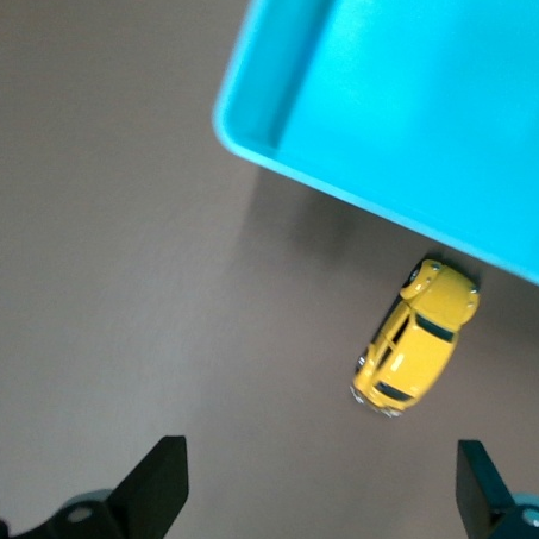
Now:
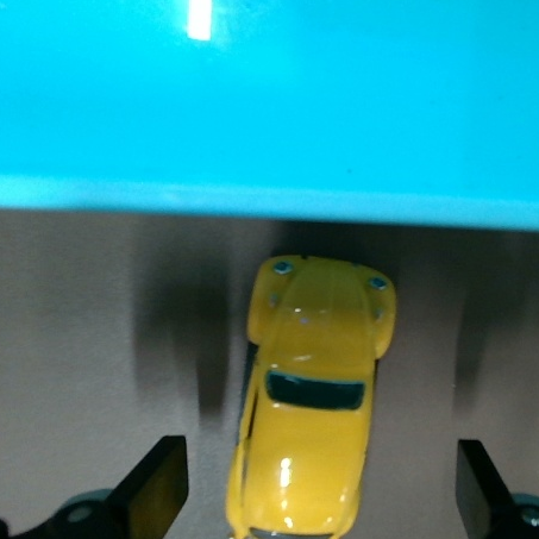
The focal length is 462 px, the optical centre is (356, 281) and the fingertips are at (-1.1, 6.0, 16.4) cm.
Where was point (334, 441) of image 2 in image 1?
[435, 353]
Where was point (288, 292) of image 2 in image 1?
[436, 280]
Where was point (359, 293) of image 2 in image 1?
[464, 291]
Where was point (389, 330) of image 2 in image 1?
[471, 313]
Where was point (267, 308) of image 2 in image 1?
[424, 284]
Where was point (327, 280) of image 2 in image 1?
[452, 280]
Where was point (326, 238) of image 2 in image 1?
[454, 257]
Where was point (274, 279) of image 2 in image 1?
[430, 271]
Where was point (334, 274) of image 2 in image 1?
[455, 278]
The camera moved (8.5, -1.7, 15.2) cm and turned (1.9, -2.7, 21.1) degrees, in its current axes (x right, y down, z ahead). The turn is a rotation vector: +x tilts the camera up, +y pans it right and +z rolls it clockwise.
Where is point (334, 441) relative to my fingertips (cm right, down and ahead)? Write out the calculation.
Same point in image 1: (435, 353)
Lens distortion: small
With the camera's turn undone = (435, 353) rotated by (-1.9, 2.7, -21.1) degrees = (481, 331)
Disparity in x = 481 - 334 = 147 px
Pixels from centre = 481 - 356 = 125 px
Depth = (focal length · move right - pixels from centre · move ahead) / disparity = (462 · 8.5 - 125 · 15.2) / 147 = (3927 - 1900) / 147 = 2027 / 147 = 13.8 cm
Right of the camera = (x - centre x) · depth / focal length = (334 - 356) · 13.8 / 462 = -0.7 cm
Down from the camera = (y - centre y) · depth / focal length = (441 - 281) · 13.8 / 462 = 4.8 cm
From the fingertips = (right, down, depth) - fingertips = (-0.7, 4.8, 13.8) - (-1.1, 6.0, 16.4) = (0.4, -1.2, -2.6) cm
Is that point where the fingertips would close? maybe
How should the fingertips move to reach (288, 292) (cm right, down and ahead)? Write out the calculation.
Same point in image 1: (436, 280)
Lens distortion: small
With the camera's turn undone = (436, 280) rotated by (-1.9, 2.7, -21.1) degrees = (455, 262)
Disparity in x = 455 - 288 = 167 px
Pixels from centre = 455 - 356 = 99 px
Depth = (focal length · move right - pixels from centre · move ahead) / disparity = (462 · 8.5 - 99 · 15.2) / 167 = (3927 - 1504.8) / 167 = 2422.2 / 167 = 14.5 cm
Right of the camera = (x - centre x) · depth / focal length = (288 - 356) · 14.5 / 462 = -2.1 cm
Down from the camera = (y - centre y) · depth / focal length = (292 - 281) · 14.5 / 462 = 0.3 cm
From the fingertips = (right, down, depth) - fingertips = (-2.1, 0.3, 14.5) - (-1.1, 6.0, 16.4) = (-1.0, -5.7, -1.9) cm
Is that point where the fingertips would close? no
